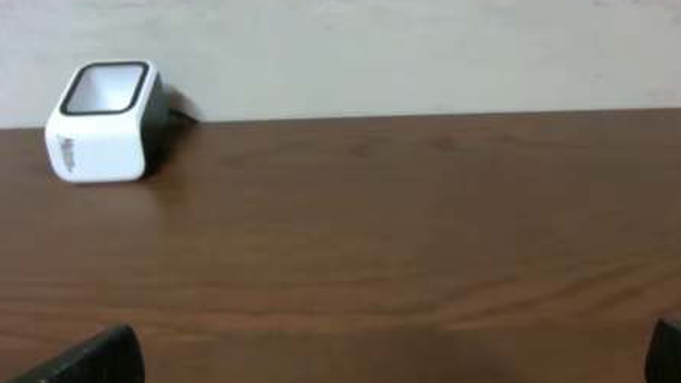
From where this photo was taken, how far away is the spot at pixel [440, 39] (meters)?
The depth is 0.569 meters.
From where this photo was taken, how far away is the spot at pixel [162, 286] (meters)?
Somewhere near 0.369 meters.
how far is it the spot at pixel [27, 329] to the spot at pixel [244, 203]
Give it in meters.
My estimate is 0.182 meters.
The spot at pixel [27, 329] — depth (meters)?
Maybe 0.344 meters.
